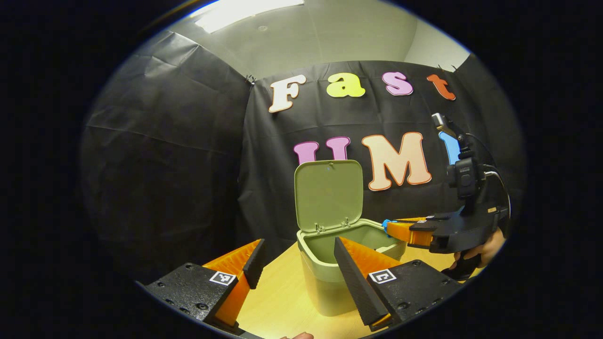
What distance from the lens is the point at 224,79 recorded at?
0.634 meters

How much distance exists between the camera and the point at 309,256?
22.3 centimetres

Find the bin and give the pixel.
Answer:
(330, 292)

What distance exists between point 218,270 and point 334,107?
2.768 feet

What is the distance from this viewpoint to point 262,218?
853 millimetres

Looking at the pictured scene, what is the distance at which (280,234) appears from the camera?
85.6 centimetres

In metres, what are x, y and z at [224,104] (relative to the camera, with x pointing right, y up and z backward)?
(-0.425, 0.426, -0.679)

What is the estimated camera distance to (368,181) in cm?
65.9

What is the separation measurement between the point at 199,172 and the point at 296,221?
0.588 meters

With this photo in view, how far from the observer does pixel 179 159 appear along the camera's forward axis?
43.7cm

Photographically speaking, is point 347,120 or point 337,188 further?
point 347,120

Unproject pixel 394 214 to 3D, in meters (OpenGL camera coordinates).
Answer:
(0.455, -0.236, -0.611)

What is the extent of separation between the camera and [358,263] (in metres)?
0.085

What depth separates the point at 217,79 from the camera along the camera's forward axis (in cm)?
58.7

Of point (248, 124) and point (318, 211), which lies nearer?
point (318, 211)

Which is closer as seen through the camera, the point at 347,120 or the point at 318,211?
the point at 318,211

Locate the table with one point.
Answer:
(277, 301)

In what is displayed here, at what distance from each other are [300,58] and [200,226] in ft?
5.571

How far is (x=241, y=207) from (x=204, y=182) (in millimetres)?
327
